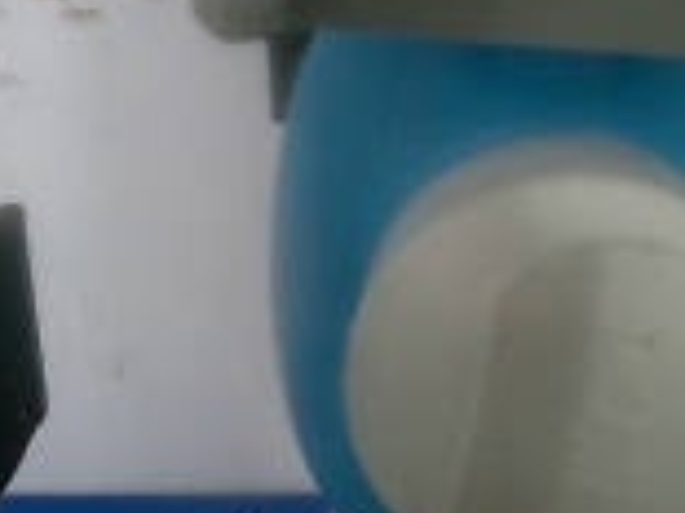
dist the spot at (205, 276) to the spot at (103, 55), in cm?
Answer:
~9.0 centimetres
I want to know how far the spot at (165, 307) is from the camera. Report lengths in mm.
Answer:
~372 millimetres
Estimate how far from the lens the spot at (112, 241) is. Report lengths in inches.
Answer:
~14.4 inches
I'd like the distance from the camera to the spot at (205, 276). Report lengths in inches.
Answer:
~14.5 inches
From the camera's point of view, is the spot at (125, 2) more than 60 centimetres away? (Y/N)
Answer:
N
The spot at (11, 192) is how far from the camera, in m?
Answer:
~0.361 metres
